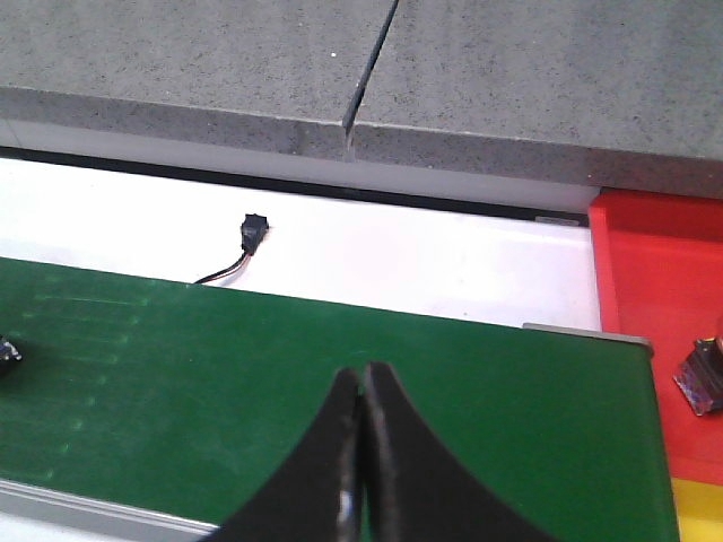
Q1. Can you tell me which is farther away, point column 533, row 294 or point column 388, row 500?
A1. I'd go with point column 533, row 294.

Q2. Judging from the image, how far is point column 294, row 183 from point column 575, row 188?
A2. It comes to 265 millimetres.

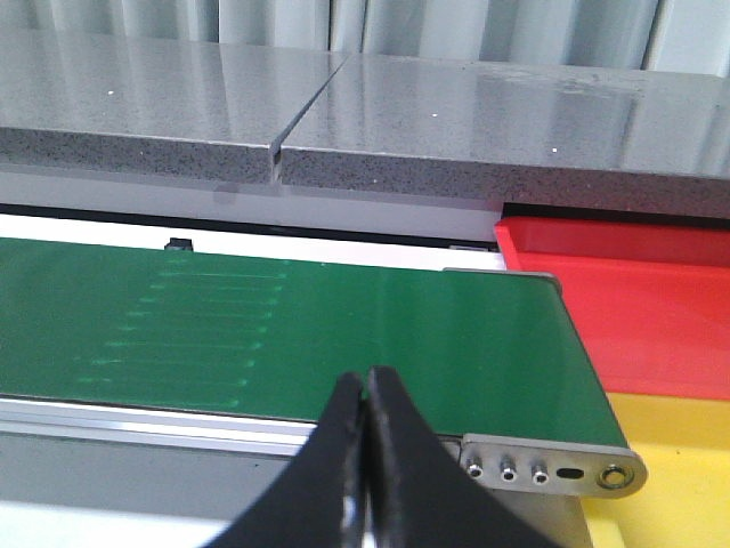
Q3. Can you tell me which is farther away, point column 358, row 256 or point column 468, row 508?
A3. I'd go with point column 358, row 256.

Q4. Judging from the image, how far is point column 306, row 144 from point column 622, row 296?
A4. It comes to 317 millimetres.

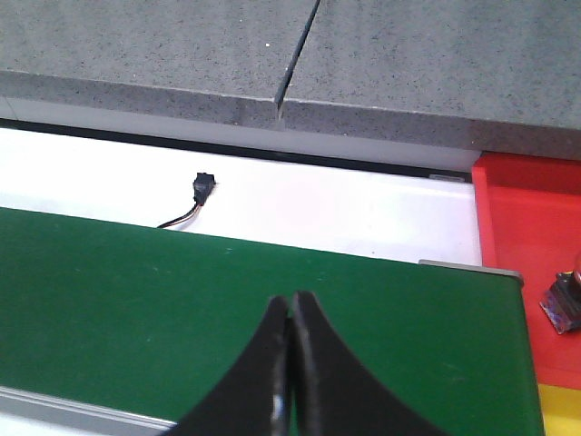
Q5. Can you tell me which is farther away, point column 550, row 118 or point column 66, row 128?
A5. I'd go with point column 66, row 128.

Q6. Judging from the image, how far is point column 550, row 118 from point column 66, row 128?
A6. It comes to 568 millimetres.

